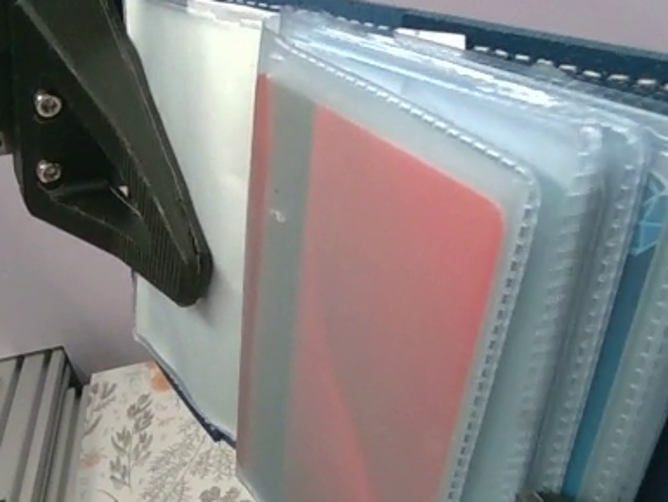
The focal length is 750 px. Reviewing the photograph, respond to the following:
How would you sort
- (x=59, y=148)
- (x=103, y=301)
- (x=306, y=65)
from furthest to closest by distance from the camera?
(x=103, y=301) → (x=59, y=148) → (x=306, y=65)

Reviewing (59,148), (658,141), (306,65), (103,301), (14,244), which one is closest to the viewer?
(658,141)

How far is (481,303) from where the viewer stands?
84 millimetres

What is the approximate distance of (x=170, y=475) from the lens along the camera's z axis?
58.0 centimetres

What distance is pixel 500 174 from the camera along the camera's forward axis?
0.079 m

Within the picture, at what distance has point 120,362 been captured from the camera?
0.755 m

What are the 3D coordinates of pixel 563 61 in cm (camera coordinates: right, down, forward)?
(2.5, -2.1, 8.5)

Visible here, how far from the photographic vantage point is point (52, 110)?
17.8 centimetres

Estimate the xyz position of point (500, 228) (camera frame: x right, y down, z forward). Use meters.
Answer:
(0.017, -0.002, 0.080)

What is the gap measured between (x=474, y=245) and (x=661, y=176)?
19 mm

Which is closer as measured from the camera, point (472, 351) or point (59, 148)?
point (472, 351)

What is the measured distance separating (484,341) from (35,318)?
0.707 meters

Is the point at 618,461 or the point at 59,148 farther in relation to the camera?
the point at 59,148

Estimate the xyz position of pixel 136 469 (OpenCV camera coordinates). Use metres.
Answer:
(-0.162, 0.179, 0.590)

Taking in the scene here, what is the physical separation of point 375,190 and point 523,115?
23 millimetres

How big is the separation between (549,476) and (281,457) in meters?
0.057

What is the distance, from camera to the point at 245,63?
0.409ft

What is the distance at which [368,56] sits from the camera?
0.100 m

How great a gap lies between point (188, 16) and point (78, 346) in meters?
0.658

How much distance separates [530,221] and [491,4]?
1.980 feet

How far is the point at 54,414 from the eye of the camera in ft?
2.200

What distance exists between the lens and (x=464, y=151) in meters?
0.084

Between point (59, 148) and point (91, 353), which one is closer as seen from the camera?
point (59, 148)
